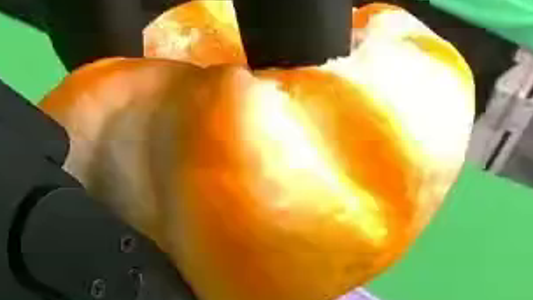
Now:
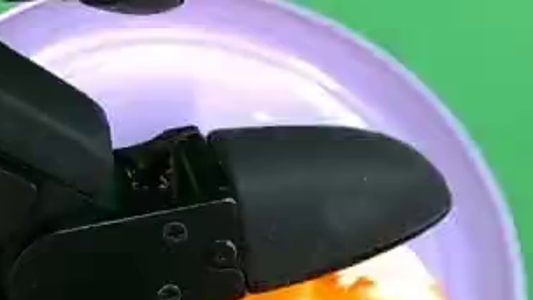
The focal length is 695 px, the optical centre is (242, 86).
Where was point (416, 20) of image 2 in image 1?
[427, 299]
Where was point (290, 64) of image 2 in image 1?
out of view
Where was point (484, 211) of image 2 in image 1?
out of view
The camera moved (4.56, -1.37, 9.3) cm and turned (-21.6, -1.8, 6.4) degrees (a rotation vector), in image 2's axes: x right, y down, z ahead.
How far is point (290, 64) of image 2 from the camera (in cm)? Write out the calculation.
Same point in image 1: out of view, so can't triangulate
Depth ≈ 27.6 cm
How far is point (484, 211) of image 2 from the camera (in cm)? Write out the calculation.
Same point in image 1: out of view, so can't triangulate
Depth ≈ 23.4 cm
